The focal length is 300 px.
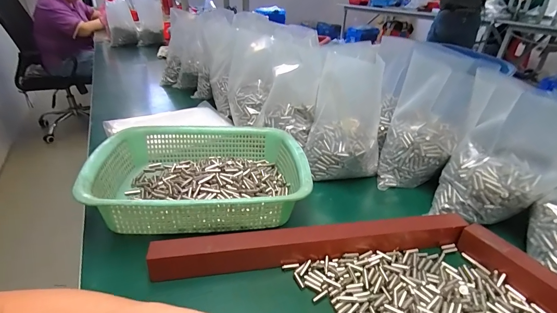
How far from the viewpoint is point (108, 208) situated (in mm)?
345

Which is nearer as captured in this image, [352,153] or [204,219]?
[204,219]

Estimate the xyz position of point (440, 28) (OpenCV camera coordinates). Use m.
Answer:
(1.101, -0.871, 2.019)

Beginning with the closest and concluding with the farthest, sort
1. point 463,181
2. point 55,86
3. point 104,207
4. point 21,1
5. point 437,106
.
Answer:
point 104,207 < point 463,181 < point 437,106 < point 21,1 < point 55,86

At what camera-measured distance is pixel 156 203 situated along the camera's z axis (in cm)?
33.6

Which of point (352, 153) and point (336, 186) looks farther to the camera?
point (336, 186)

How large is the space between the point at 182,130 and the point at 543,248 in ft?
1.75

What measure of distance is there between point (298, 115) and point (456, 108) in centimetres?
27.0

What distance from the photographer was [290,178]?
487mm

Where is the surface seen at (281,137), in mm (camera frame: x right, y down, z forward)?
(5, -34, 532)

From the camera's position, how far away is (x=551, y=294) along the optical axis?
0.32 metres

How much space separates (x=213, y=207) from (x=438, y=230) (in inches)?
11.57

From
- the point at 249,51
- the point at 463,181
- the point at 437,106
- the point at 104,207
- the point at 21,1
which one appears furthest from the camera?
the point at 21,1

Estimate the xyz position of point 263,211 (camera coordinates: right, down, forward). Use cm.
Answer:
(-1.9, 7.1, 38.3)

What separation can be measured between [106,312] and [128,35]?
1.57 metres

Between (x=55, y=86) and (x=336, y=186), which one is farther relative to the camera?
(x=55, y=86)

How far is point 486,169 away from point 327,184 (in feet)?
0.78

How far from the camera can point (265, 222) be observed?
15.71 inches

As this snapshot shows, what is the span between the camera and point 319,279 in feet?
1.13

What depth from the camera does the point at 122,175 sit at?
460mm

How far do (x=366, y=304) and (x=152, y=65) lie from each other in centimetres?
125.7

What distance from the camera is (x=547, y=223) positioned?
358mm

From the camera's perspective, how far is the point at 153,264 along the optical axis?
0.32 meters
